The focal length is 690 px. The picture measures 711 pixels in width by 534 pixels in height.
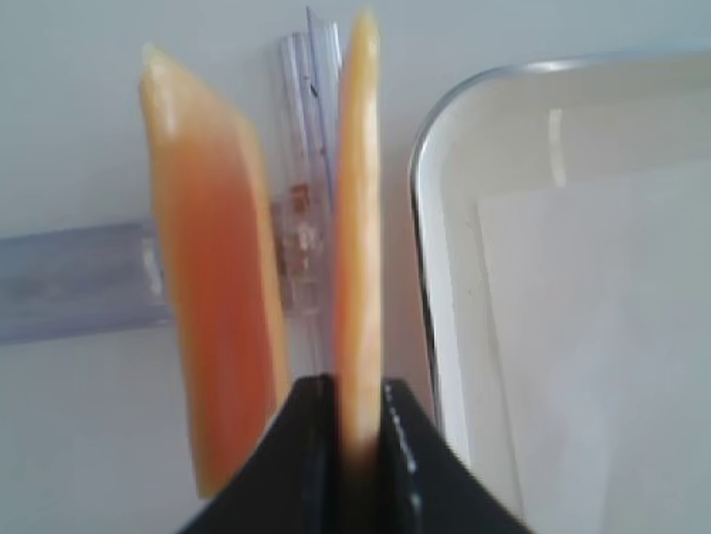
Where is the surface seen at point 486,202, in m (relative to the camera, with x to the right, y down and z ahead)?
(0.041, -0.020, 0.220)

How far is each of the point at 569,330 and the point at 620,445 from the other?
0.041m

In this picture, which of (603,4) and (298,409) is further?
(603,4)

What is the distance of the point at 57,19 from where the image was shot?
219 mm

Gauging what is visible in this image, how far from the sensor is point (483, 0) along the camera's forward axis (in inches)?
8.23

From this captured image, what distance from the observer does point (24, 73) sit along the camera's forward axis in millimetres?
222

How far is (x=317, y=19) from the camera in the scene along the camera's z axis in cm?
21.3

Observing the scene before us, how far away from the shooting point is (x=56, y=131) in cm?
22.4

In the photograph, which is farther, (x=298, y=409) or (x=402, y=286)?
(x=402, y=286)

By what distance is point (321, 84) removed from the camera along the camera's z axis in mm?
214

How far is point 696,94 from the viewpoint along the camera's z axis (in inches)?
8.31

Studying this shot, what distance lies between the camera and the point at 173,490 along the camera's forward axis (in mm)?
240

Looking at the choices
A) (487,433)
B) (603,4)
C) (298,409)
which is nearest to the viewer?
(298,409)

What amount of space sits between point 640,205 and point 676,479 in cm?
8.9

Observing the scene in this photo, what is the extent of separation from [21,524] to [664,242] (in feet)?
0.770

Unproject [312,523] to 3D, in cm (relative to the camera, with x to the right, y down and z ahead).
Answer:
(-0.5, 2.7, 7.5)

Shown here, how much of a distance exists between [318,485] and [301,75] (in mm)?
156

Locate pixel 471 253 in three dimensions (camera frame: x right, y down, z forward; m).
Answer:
(0.037, -0.004, 0.221)

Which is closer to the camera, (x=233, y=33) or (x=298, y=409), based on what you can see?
(x=298, y=409)

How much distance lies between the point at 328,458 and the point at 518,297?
0.141m

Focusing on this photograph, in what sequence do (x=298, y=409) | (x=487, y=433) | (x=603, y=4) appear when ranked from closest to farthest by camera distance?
(x=298, y=409), (x=603, y=4), (x=487, y=433)

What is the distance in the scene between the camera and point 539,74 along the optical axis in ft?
0.669

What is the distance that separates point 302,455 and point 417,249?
13.8cm
